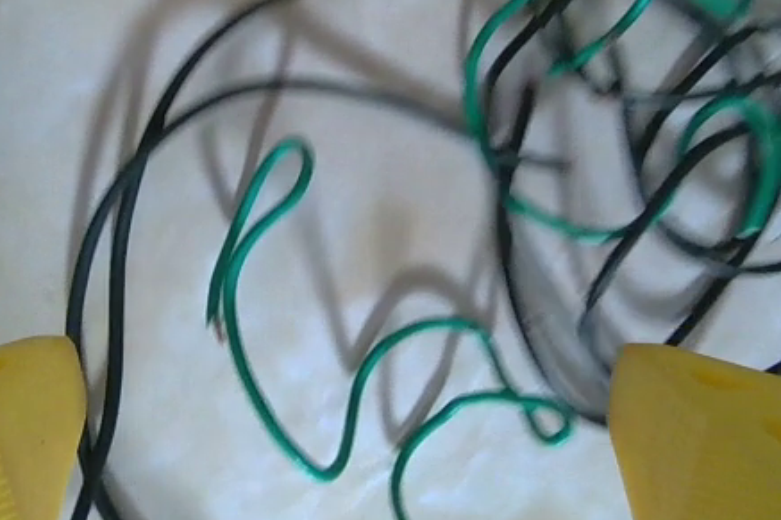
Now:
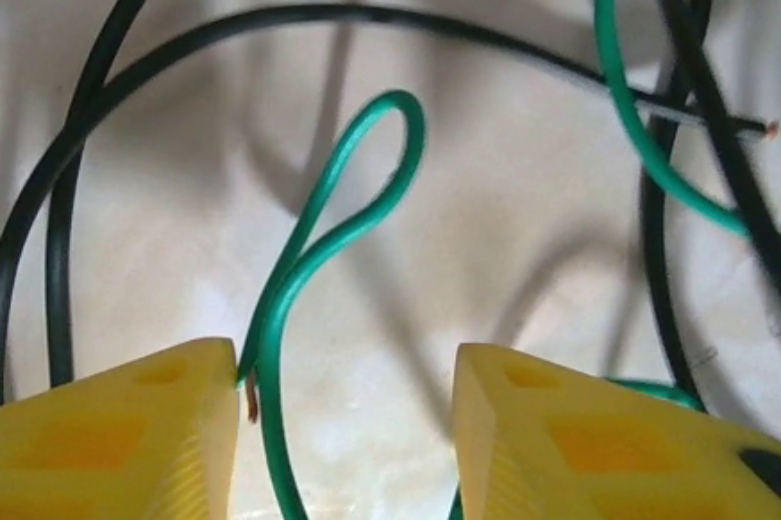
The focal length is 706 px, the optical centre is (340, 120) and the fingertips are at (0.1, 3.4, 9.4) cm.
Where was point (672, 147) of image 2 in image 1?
[511, 181]
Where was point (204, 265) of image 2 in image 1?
[212, 245]
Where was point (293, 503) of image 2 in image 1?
[261, 407]
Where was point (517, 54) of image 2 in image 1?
[418, 117]
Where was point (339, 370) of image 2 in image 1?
[297, 321]
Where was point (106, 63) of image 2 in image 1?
[162, 114]
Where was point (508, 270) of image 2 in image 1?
[406, 255]
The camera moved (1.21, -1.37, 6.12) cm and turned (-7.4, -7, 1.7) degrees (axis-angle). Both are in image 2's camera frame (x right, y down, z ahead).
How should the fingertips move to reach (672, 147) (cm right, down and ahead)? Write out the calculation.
Match in image 1: (511, 181)
Lens distortion: small
Without the rotation = (511, 181) rotated by (7.4, 7, -1.7) degrees = (606, 84)
Shift in x = 606 - 672 = -66 px
Pixels from centre = 606 - 340 = 266 px
Depth = (focal length * move right - pixels from centre * move ahead) / shift = (706 * 1.21 - 266 * 6.12) / (-66) = (854.26 - 1627.92) / (-66) = -773.66 / (-66) = 11.7 cm
Right of the camera = (x - centre x) * depth / focal length = (672 - 340) * 11.7 / 706 = 5.5 cm
Down from the camera = (y - centre y) * depth / focal length = (147 - 120) * 11.7 / 706 = 0.4 cm
From the fingertips = (right, down, depth) - fingertips = (5.5, 0.4, 11.7) - (0.1, 3.4, 9.4) = (5.4, -3.0, 2.3) cm
Would closing now pinch that exact spot? no
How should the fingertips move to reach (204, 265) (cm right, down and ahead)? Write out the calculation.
Match in image 1: (212, 245)
Lens distortion: small
Without the rotation = (212, 245) rotated by (7.4, 7, -1.7) degrees = (303, 154)
Shift in y = 154 - 265 = -111 px
Pixels from centre = 154 - 120 = 34 px
Depth = (focal length * move down - pixels from centre * move ahead) / shift = (706 * (-1.37) - 34 * 6.12) / (-111) = (-967.22 - 208.08) / (-111) = -1175.3 / (-111) = 10.6 cm
Right of the camera = (x - centre x) * depth / focal length = (204 - 340) * 10.6 / 706 = -2.0 cm
Down from the camera = (y - centre y) * depth / focal length = (265 - 120) * 10.6 / 706 = 2.2 cm
From the fingertips = (right, down, depth) - fingertips = (-2.0, 2.2, 10.6) - (0.1, 3.4, 9.4) = (-2.1, -1.2, 1.2) cm
Would closing now pinch that exact spot? no
